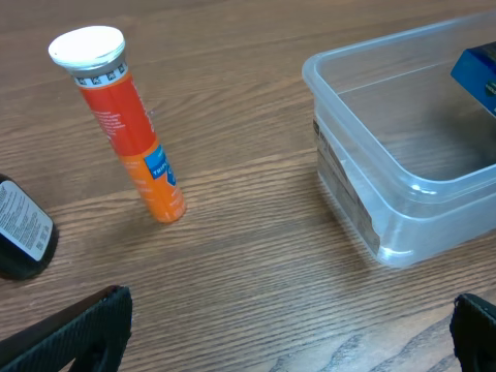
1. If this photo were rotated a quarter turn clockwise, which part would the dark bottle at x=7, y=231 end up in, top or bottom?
top
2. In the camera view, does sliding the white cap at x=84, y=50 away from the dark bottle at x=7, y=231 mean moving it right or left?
right
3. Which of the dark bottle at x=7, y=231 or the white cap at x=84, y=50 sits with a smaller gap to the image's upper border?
the white cap
